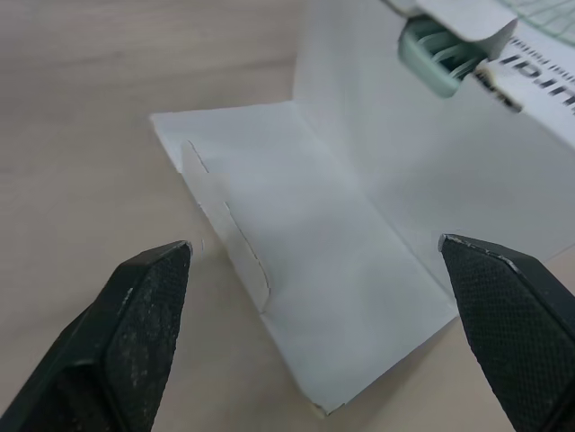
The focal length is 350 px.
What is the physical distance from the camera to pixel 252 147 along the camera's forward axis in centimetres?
19.6

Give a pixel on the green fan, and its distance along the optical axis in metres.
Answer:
[429,56], 0.117 metres

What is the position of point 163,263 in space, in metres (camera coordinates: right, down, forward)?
(-0.029, 0.011, 0.081)

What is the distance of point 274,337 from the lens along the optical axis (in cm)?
14.4

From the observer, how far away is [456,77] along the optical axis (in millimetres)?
112

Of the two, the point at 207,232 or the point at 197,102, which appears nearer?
the point at 207,232

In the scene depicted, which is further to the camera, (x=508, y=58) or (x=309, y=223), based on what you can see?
(x=309, y=223)

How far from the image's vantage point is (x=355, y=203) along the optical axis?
181 mm

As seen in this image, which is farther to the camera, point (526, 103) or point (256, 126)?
point (256, 126)

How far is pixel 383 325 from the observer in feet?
0.495

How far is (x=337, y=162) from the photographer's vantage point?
19.0cm

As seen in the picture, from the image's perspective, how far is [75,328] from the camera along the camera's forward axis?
0.197ft

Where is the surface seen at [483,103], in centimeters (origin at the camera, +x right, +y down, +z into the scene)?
(5.9, -3.4, 10.6)

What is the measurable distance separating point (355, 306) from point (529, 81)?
104 millimetres

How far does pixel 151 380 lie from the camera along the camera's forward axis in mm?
70

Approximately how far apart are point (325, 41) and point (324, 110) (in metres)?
0.034

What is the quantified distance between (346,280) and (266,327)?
42 millimetres

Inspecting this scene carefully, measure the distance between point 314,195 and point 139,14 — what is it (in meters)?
0.190
